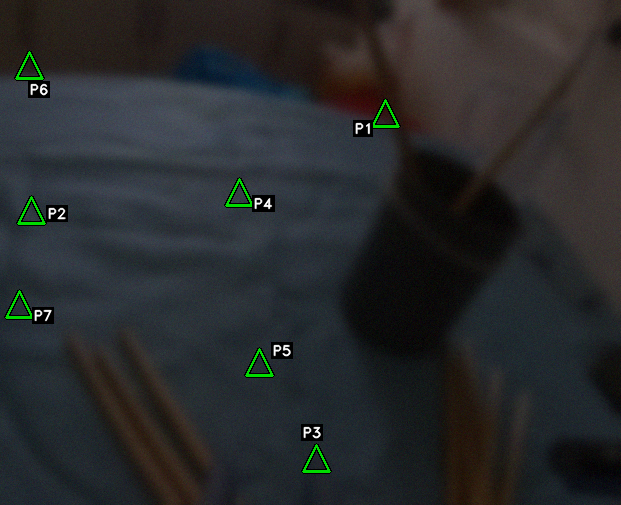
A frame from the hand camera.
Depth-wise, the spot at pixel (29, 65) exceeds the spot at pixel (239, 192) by 0.815 meters.
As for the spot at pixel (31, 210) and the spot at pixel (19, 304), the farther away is the spot at pixel (31, 210).
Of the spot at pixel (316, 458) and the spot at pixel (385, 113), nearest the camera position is the spot at pixel (316, 458).
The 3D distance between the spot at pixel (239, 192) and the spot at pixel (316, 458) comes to 0.221 meters.
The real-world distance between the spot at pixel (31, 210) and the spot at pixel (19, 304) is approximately 0.091 meters.
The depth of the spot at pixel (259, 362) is 0.231 meters.
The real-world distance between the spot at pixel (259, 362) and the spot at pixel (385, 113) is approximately 0.863 meters.
